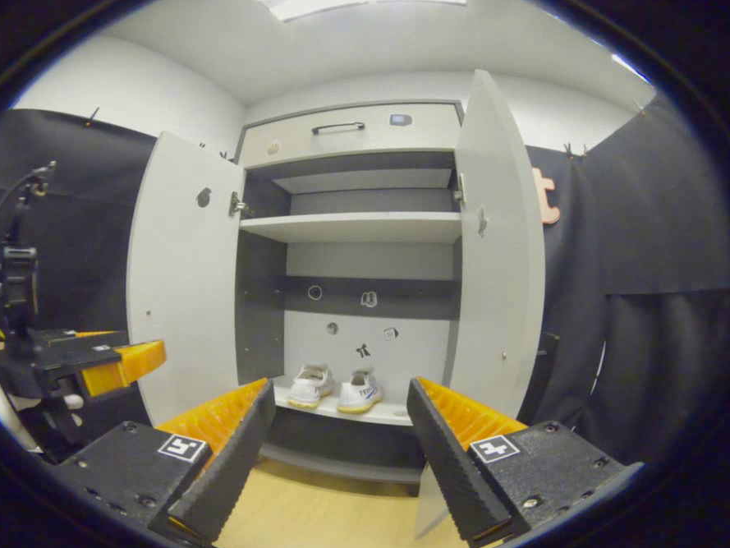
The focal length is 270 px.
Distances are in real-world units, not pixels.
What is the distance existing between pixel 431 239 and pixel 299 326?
490 mm

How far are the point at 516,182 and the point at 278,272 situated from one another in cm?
68.9

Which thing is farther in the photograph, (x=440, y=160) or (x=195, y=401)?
(x=440, y=160)

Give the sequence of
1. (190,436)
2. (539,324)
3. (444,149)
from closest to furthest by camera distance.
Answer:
(190,436) < (539,324) < (444,149)

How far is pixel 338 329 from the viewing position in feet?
2.502

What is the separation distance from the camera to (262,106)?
1.438 metres

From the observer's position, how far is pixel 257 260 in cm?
63.1

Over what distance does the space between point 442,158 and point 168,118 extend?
159.6 cm

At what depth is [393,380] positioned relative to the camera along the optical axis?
28.15 inches

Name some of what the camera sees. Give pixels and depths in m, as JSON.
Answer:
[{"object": "shoe cabinet", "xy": [345, 226], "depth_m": 0.555}]

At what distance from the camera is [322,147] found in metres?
0.504

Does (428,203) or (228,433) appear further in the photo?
(428,203)

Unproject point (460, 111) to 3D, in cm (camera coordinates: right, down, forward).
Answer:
(22.4, -41.1, 45.7)

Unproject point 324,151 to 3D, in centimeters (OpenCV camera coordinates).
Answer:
(-7.9, -29.6, 50.2)

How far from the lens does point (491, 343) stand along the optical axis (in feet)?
0.874

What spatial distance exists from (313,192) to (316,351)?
0.568m

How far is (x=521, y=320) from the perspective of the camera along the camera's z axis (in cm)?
19.3

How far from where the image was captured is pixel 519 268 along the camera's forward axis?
208 mm
